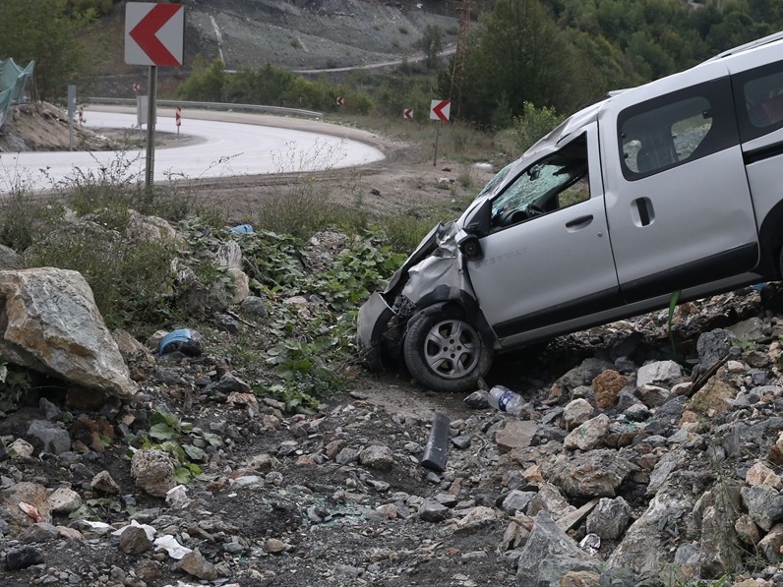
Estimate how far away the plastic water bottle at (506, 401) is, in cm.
803.9
